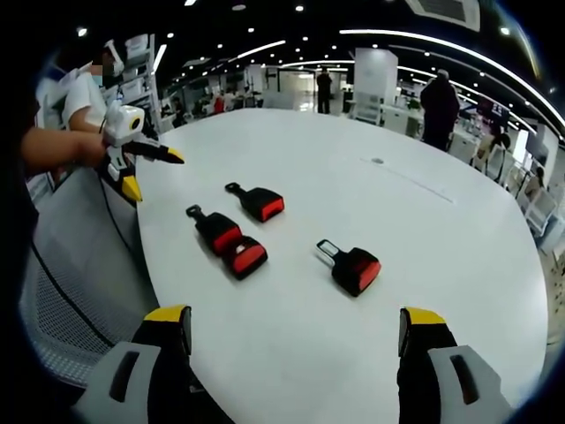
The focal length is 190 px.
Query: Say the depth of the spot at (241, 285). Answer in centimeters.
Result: roughly 22.4 cm
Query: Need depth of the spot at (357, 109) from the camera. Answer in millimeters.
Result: roughly 2882 mm
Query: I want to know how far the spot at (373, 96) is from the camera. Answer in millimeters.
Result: roughly 2530 mm
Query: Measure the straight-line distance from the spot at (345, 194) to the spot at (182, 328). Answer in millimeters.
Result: roughly 364 mm
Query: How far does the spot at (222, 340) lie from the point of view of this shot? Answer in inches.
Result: roughly 6.6 in
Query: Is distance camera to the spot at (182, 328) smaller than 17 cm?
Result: yes
